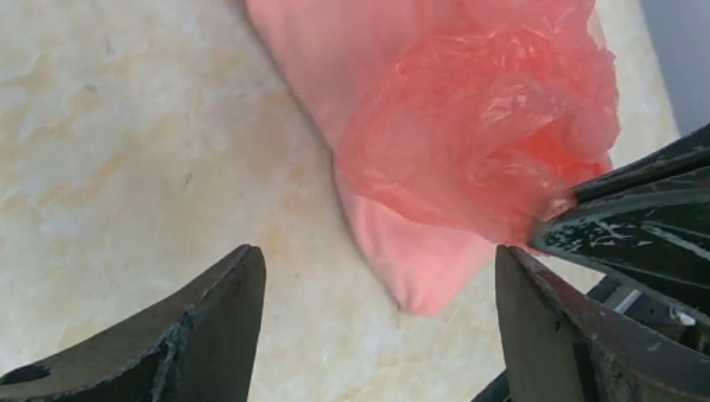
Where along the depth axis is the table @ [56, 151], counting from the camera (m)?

Roughly 0.304 m

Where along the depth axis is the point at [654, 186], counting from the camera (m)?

Roughly 0.179 m

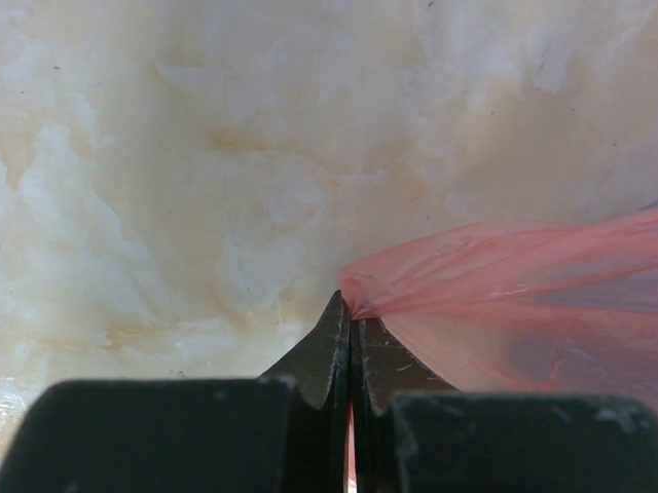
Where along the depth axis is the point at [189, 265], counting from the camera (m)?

Roughly 0.143 m

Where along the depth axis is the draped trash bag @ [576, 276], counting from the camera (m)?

Roughly 0.179 m

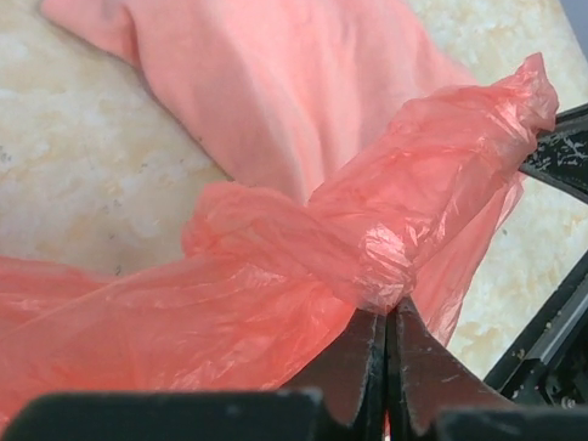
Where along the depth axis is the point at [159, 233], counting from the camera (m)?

Roughly 0.326 m

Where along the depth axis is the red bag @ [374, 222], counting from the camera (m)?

Roughly 0.154 m

